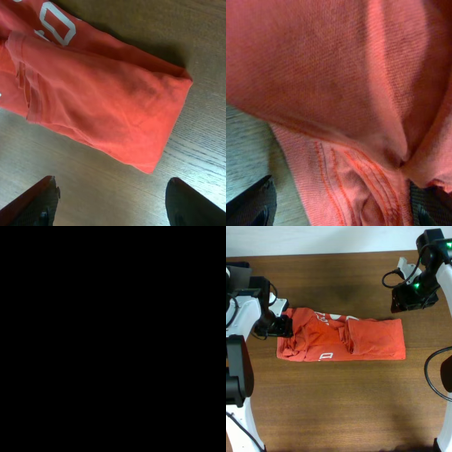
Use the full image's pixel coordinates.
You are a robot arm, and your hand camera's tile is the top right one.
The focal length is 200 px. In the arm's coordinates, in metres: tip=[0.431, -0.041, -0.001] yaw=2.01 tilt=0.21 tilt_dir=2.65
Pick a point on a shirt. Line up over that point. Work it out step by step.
Shirt: at (395, 94)
Spot straight below the gripper: (341, 181)
Offset right in the image: about 0.022 m
Offset up in the image: about 0.043 m
Image right, in the arm's axes = (cos(yaw), sin(yaw)) = (cos(2.01), sin(2.01)) = (-0.425, 0.905)
Image up, in the arm's axes = (-sin(yaw), cos(yaw)) = (-0.905, -0.425)
Move = offset right * image right + offset up * image up = 0.022 * (-0.425, 0.905) + 0.043 * (-0.905, -0.425) = (-0.048, 0.002) m
New position = tip + move = (0.431, -0.041) + (-0.048, 0.002) = (0.383, -0.039) m
Distance to move = sqrt((-0.048)^2 + 0.002^2) = 0.048 m
Lined up to begin with (within 0.02 m)? 0.048 >= 0.02, so no
